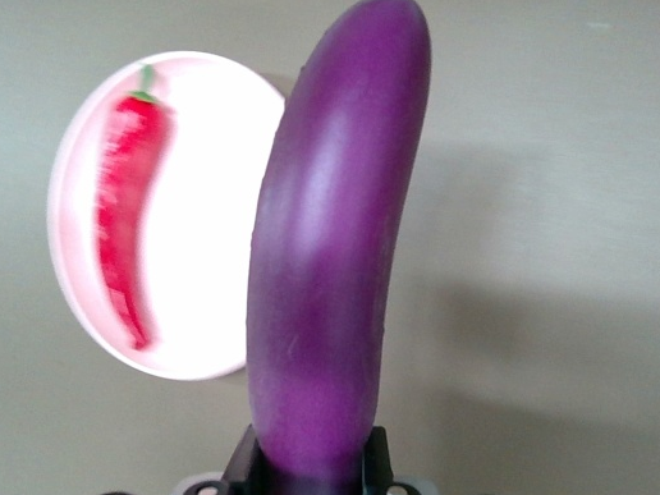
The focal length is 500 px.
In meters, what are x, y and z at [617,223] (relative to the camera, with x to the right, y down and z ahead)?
(0.139, -0.012, 0.235)

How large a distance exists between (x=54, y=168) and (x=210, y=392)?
0.677 feet

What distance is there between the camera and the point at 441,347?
267 mm

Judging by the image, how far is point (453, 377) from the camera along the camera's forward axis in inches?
10.41

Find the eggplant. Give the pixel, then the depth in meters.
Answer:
(335,210), 0.111 meters

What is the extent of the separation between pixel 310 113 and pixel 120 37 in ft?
0.98

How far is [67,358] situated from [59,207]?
11.5cm

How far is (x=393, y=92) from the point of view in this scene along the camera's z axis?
0.371ft

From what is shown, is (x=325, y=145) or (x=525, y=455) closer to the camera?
(x=325, y=145)

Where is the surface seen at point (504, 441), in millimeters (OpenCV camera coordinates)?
(92, 103, 254)

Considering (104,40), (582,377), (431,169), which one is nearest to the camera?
(582,377)

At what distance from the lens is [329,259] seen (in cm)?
11.2

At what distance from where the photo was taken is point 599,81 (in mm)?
239

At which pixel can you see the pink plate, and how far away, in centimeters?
[201,210], 32.0 centimeters

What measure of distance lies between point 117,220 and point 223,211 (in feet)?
0.24

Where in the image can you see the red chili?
(124, 210)

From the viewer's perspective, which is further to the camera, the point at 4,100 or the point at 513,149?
the point at 4,100

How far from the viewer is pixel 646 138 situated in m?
0.23

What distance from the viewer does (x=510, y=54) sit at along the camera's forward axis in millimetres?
255

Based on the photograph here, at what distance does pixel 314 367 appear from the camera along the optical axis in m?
0.12
